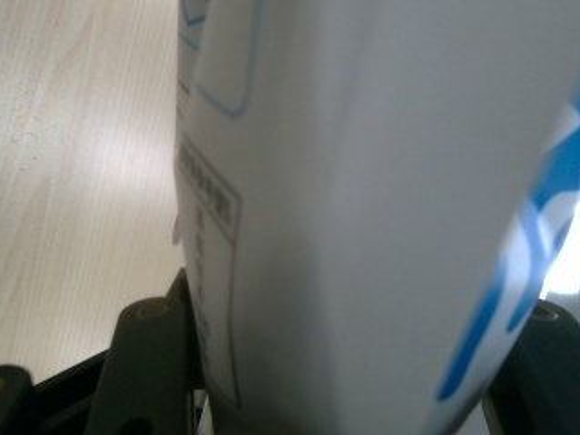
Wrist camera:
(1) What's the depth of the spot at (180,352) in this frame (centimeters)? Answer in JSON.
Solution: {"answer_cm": 6.6}
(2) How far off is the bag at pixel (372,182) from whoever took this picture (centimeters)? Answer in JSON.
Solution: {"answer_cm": 5.1}
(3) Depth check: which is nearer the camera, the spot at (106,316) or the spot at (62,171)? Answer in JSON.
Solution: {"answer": "spot at (62,171)"}
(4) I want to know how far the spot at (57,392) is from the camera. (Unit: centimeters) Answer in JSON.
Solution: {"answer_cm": 7.0}
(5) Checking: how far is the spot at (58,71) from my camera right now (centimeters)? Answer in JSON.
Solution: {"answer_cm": 18.8}
